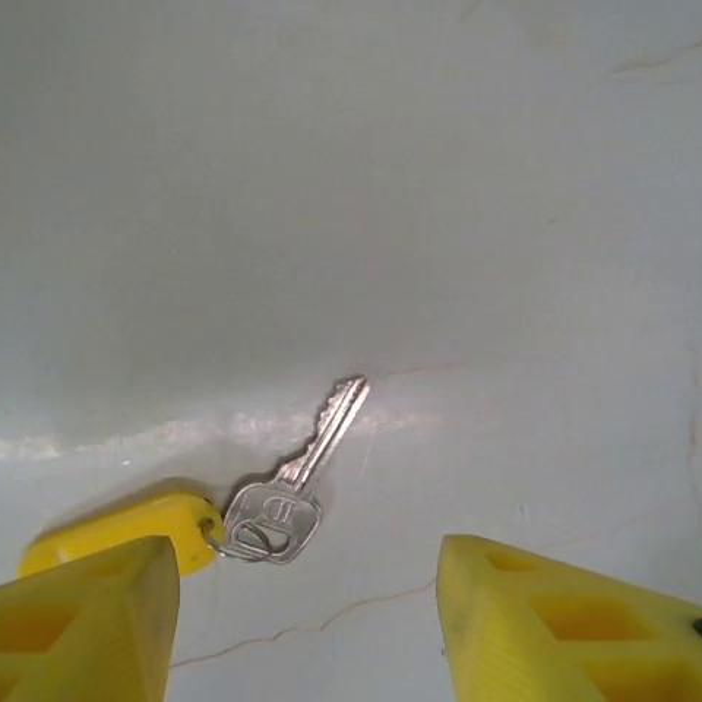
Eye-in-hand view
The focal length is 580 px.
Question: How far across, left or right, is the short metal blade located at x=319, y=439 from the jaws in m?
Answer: Right by 0.003 metres.

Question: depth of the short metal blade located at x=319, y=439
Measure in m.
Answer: ~0.140 metres.

